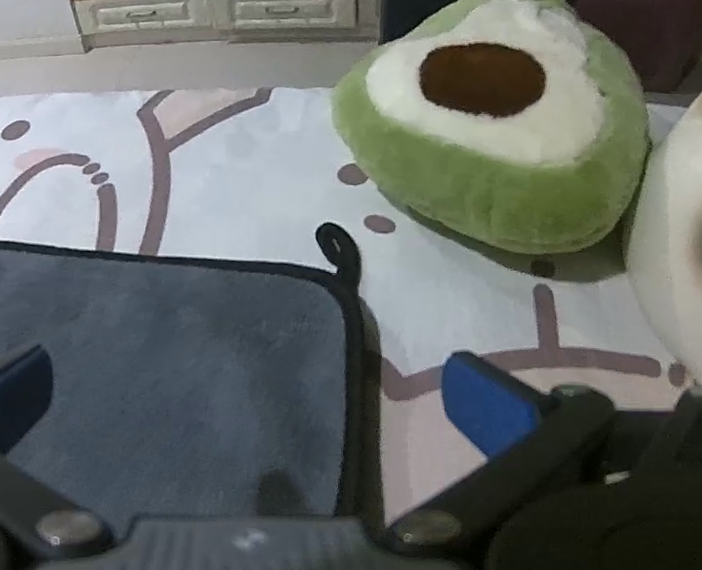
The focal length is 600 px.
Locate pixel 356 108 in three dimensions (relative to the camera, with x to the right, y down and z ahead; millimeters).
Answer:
(4, -94, 313)

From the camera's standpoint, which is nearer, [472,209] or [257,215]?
[472,209]

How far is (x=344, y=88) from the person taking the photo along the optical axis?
12.84 inches

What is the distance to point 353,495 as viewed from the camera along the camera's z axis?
225 millimetres

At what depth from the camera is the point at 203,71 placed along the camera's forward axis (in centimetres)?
178.5

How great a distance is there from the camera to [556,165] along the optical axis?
0.262 metres

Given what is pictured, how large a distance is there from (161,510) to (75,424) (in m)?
0.061

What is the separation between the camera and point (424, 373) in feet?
0.923

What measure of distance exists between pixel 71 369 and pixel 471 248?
21.8 cm

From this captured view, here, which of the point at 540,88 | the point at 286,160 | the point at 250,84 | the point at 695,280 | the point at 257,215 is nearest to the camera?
the point at 695,280

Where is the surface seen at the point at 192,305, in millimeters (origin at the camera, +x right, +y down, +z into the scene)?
(-78, 11, 294)

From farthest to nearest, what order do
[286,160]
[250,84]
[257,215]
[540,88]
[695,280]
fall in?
[250,84] → [286,160] → [257,215] → [540,88] → [695,280]

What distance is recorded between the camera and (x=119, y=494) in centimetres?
22.2

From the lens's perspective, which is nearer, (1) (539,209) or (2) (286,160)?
(1) (539,209)

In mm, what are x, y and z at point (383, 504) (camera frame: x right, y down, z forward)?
(16, 92, 242)

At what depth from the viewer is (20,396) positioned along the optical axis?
0.107 metres

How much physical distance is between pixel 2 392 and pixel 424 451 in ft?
0.633

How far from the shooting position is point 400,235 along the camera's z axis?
33.7 cm

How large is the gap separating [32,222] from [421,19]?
2.761ft

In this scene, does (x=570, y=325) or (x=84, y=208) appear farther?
(x=84, y=208)

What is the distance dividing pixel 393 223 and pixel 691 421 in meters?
0.267

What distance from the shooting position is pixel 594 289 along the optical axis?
313mm

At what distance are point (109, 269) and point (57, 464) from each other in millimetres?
118
